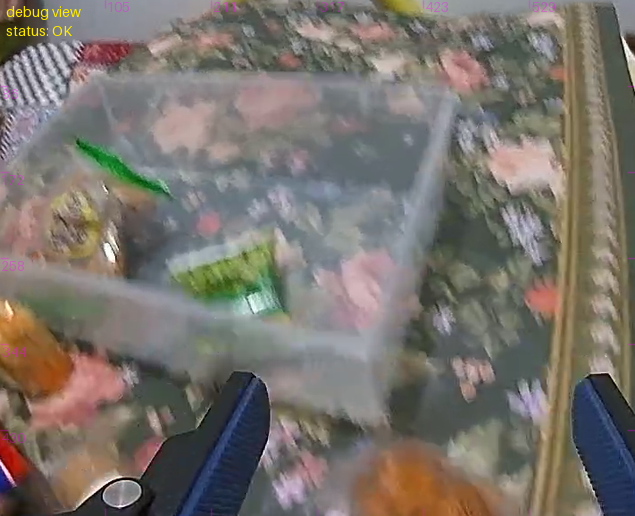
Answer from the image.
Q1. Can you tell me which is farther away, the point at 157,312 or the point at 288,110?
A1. The point at 288,110.

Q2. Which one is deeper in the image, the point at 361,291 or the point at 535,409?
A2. The point at 361,291.

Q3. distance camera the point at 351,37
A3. 23.8 in.

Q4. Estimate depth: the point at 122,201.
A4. 11.8 in.

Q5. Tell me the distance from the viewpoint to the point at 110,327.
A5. 9.6 in.

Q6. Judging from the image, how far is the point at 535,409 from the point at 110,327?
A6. 7.6 in.

